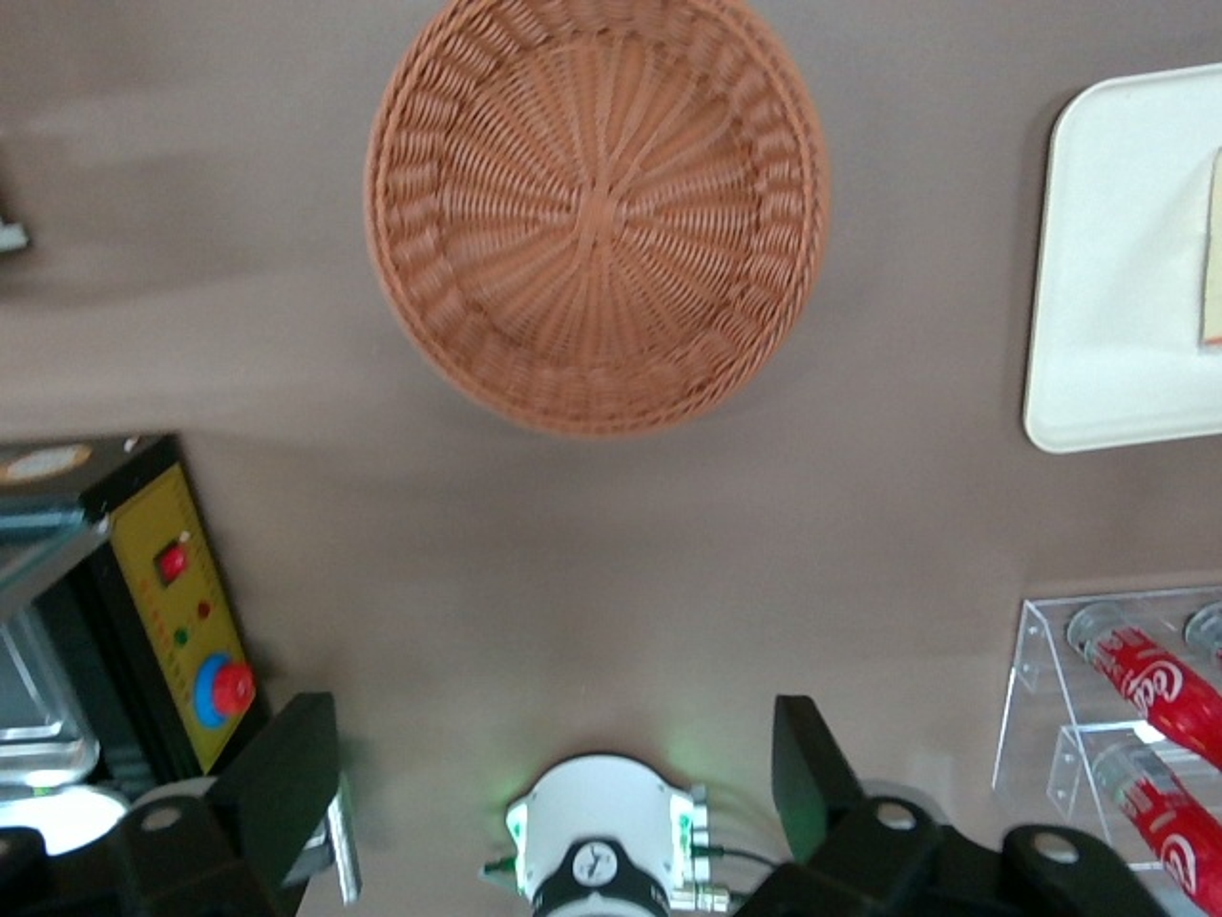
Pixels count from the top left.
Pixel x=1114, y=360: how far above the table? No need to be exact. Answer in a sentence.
Its height is 0 centimetres.
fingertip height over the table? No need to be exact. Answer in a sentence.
The tips are 42 centimetres up.
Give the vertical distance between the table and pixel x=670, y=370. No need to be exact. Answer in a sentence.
Its height is 3 centimetres.
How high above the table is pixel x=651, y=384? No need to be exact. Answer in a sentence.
It's 3 centimetres up.
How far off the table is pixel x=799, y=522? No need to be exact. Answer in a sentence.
Its height is 0 centimetres.
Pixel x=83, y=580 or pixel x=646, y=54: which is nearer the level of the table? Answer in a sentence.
It's pixel x=646, y=54.
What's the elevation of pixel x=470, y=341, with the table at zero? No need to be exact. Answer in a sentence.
Its height is 3 centimetres.
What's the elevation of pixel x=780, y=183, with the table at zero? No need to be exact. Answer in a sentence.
Its height is 4 centimetres.
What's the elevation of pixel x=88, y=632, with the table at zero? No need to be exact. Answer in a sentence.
Its height is 13 centimetres.
